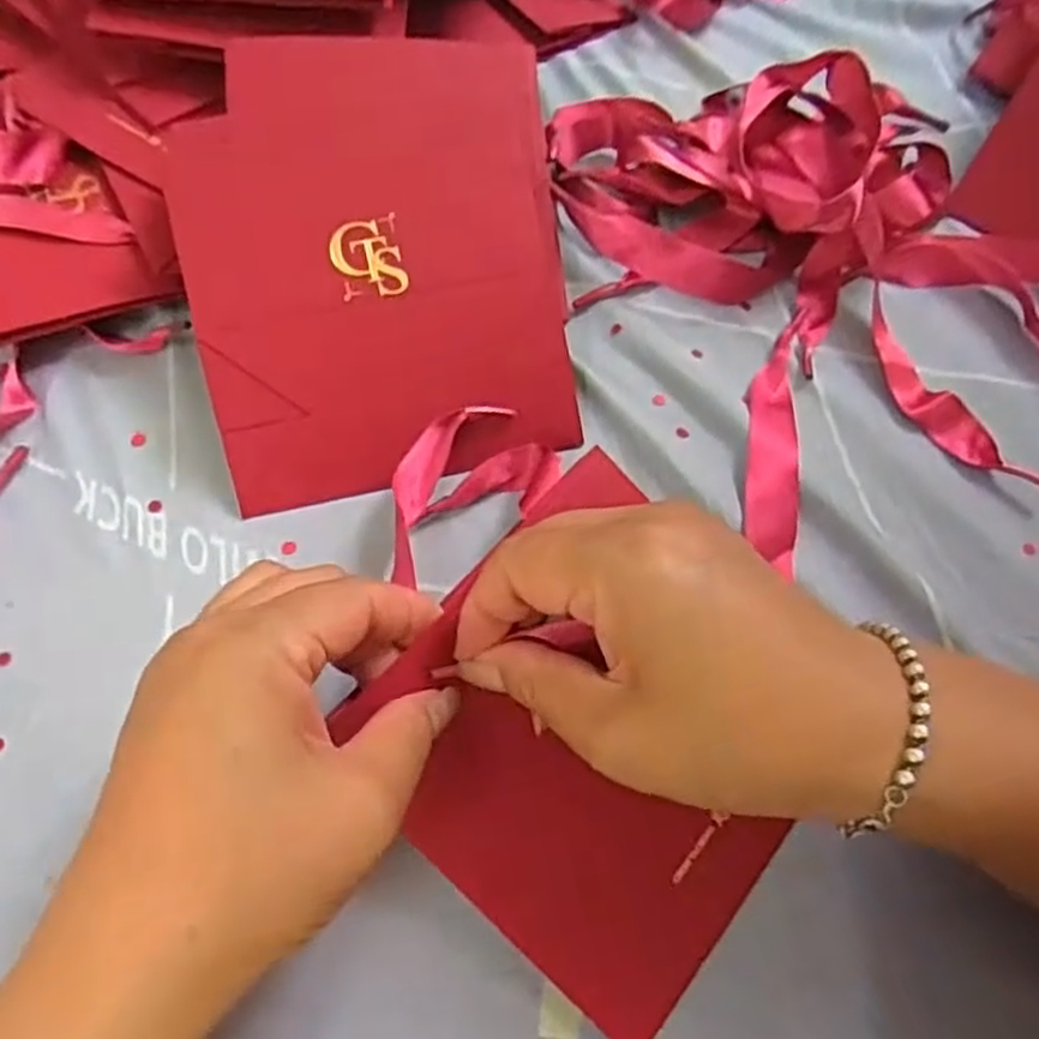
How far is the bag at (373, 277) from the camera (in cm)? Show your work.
Endpoints: (369, 37), (369, 491)
Actual size ≈ 18.7 cm
Size in the image = 491 − 37 = 454 px
Focal length ≈ 840 px
Depth = focal length × actual size / size in the image = 840 × 18.7 / 454 = 34.6 cm
